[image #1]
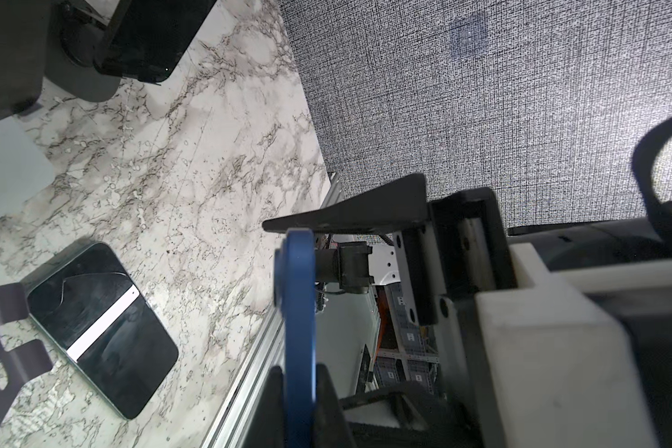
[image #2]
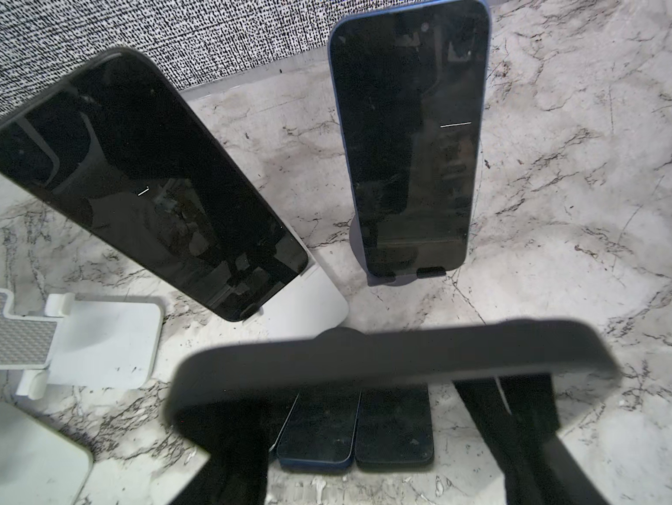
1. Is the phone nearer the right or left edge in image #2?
Left
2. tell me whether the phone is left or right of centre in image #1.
Left
